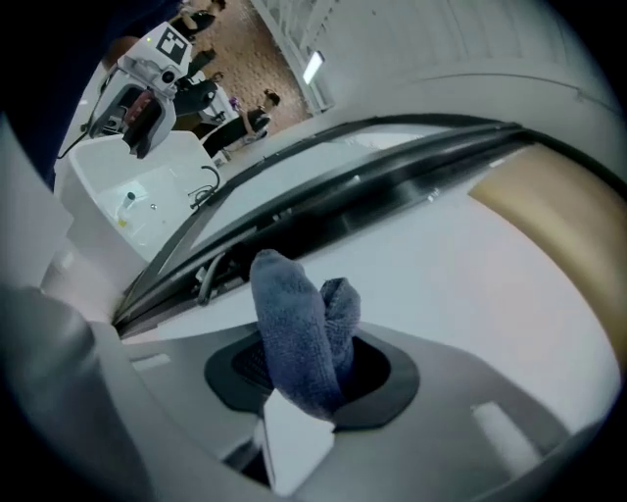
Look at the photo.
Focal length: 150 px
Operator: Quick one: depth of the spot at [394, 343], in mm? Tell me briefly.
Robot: The z-distance from the camera to the spot at [394, 343] is 65 mm.
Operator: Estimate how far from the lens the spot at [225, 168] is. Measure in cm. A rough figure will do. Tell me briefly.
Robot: Measured from the camera, the spot at [225, 168] is 215 cm away.
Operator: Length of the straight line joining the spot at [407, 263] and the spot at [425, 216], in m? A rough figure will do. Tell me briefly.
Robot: From the spot at [407, 263] to the spot at [425, 216] it is 0.10 m.
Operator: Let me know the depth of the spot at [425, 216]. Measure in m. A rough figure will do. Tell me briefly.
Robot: From the viewpoint of this photo, the spot at [425, 216] is 0.21 m away.
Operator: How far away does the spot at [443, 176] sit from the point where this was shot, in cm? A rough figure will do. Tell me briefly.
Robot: The range from the camera to the spot at [443, 176] is 25 cm.
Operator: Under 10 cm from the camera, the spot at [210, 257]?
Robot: No
